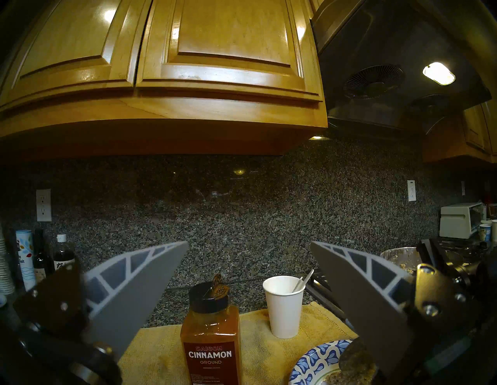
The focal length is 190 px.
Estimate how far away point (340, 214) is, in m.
0.77
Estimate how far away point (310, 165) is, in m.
0.75
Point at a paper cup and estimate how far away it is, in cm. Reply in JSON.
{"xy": [283, 302], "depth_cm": 34.2}
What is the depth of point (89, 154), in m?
0.54
